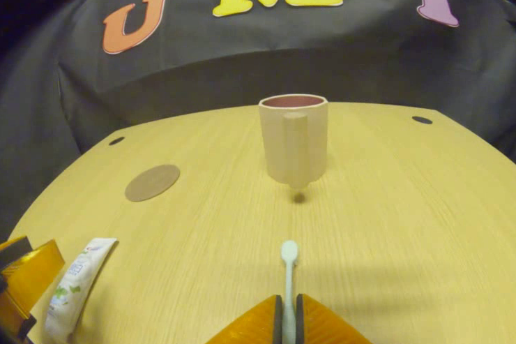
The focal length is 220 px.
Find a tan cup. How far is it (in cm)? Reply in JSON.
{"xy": [295, 111], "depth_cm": 20.2}
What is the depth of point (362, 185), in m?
0.254
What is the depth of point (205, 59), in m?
0.453
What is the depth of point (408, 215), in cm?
21.1
